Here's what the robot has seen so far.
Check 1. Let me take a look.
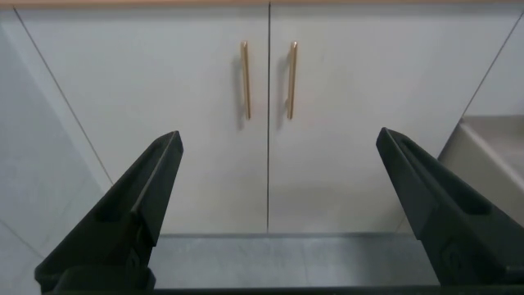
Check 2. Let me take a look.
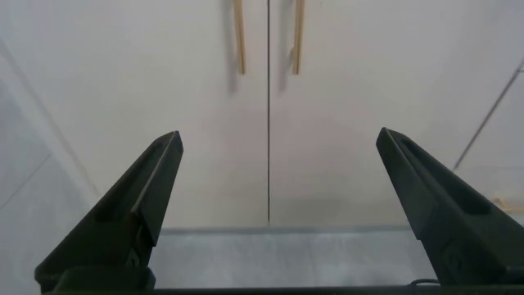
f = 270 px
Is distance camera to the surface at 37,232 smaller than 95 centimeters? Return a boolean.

true

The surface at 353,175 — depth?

approximately 58.8 centimeters

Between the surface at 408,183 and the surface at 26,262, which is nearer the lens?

the surface at 408,183

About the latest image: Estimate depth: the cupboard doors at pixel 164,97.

approximately 44.3 centimeters

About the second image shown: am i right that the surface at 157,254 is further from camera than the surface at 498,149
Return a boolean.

true

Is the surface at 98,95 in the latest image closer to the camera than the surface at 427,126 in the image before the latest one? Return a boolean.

true

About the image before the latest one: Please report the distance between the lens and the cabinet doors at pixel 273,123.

approximately 55.6 centimeters

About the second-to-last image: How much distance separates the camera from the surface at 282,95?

approximately 51.0 centimeters

